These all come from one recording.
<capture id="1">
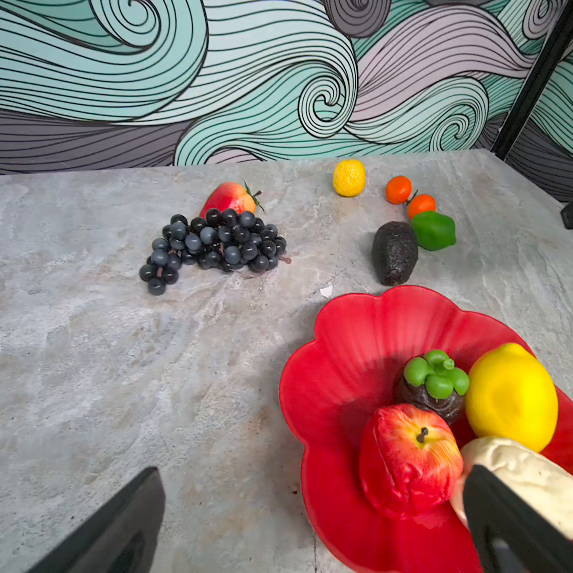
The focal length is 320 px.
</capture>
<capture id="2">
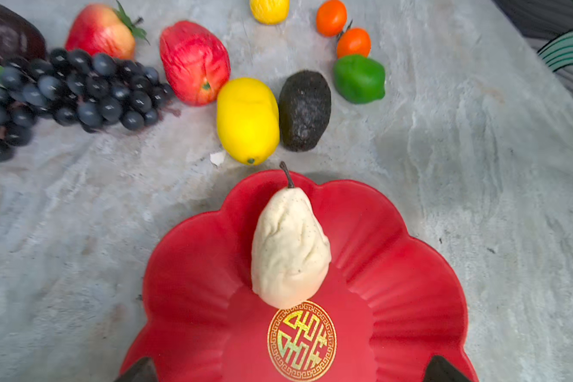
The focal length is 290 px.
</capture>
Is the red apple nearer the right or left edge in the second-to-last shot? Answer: right
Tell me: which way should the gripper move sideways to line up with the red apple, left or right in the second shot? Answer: left
